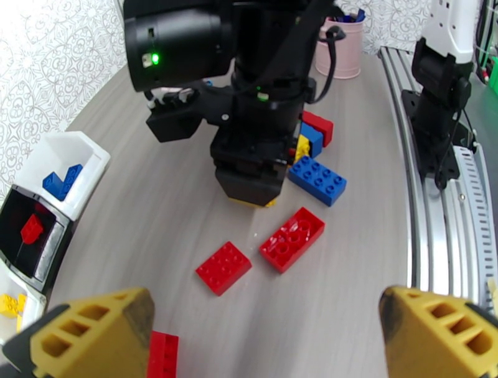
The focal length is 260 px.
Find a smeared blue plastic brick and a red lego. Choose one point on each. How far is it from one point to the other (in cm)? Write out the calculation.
Smeared blue plastic brick: at (52, 184), depth ≈ 31.0 cm
Red lego: at (286, 245), depth ≈ 24.6 cm
Offset across the image ≈ 36.6 cm
Depth offset = 31.0 − 24.6 = 6.4 cm
Straight-line distance = √(offset across the image² + depth offset²) = √(36.6² + 6.4²) = 37.2 cm
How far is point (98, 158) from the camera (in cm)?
33.6
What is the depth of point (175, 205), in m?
0.314
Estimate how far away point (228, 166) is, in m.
0.220
